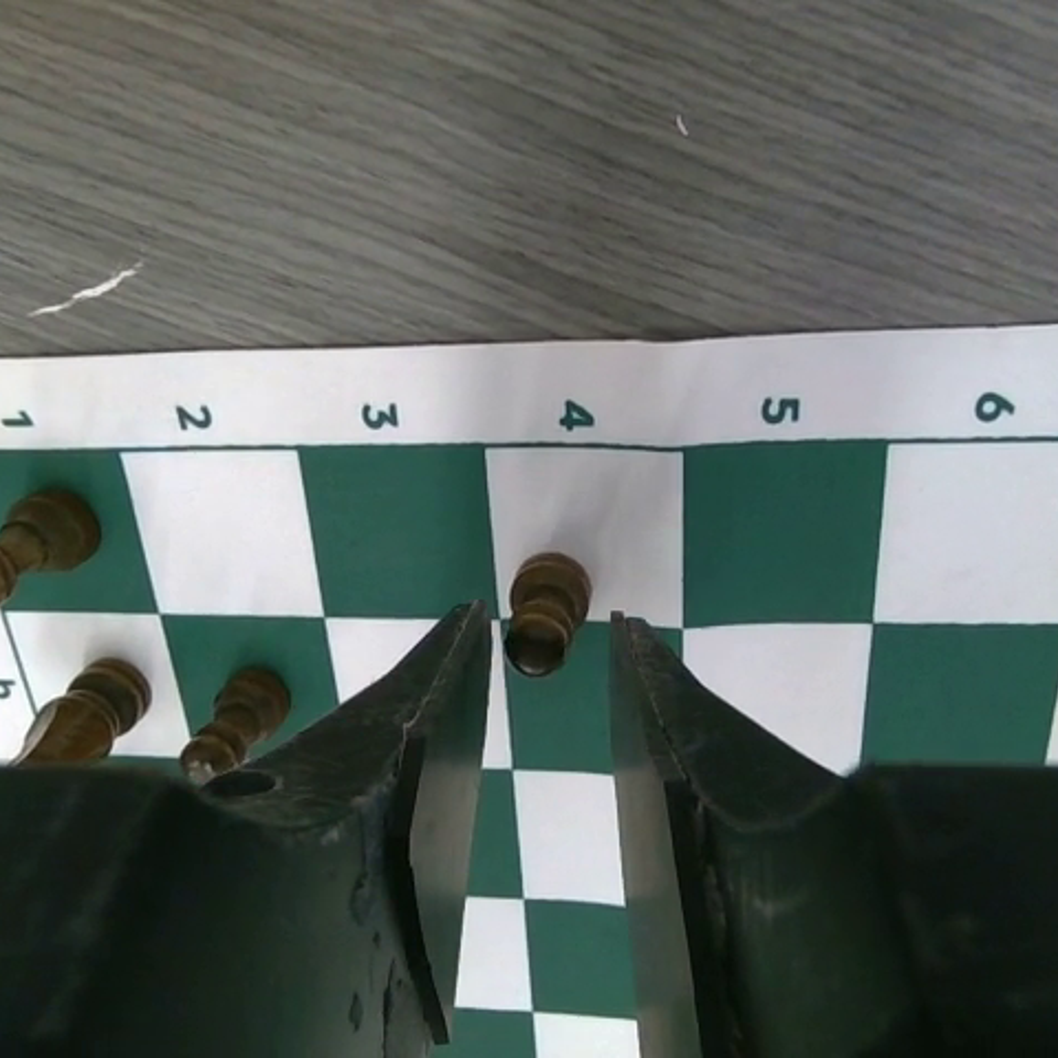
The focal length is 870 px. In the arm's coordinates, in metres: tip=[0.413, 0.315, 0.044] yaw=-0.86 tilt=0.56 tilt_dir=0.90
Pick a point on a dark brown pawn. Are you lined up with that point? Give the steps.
Dark brown pawn: pixel (51, 530)
Going straight down, the gripper lands at: (544, 631)
Error right in the picture ≈ -0.099 m
Error up in the picture ≈ 0.010 m
Picture right, in the arm's axes = (cos(yaw), sin(yaw)) = (cos(-0.86), sin(-0.86)) = (0.652, -0.758)
Picture up, in the arm's axes = (-sin(yaw), cos(yaw)) = (0.758, 0.652)
Move = error right * picture right + error up * picture up = -0.099 * (0.652, -0.758) + 0.010 * (0.758, 0.652) = (-0.057, 0.082) m
Target = tip + move = (0.413, 0.315) + (-0.057, 0.082) = (0.356, 0.397) m
Length of the move = sqrt((-0.057)^2 + 0.082^2) = 0.100 m
Lined up (within 0.02 m)? 0.100 >= 0.02, so no
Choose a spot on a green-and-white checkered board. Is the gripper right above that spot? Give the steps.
Green-and-white checkered board: pixel (878, 534)
Going straight down, the gripper lands at: (544, 631)
Error right in the picture ≈ 0.059 m
Error up in the picture ≈ 0.012 m
Picture right, in the arm's axes = (cos(yaw), sin(yaw)) = (cos(-0.86), sin(-0.86)) = (0.652, -0.758)
Picture up, in the arm's axes = (-sin(yaw), cos(yaw)) = (0.758, 0.652)
Move = error right * picture right + error up * picture up = 0.059 * (0.652, -0.758) + 0.012 * (0.758, 0.652) = (0.048, -0.037) m
Target = tip + move = (0.413, 0.315) + (0.048, -0.037) = (0.461, 0.278) m
Length of the move = sqrt(0.048^2 + (-0.037)^2) = 0.061 m
Lined up (within 0.02 m)? 0.061 >= 0.02, so no
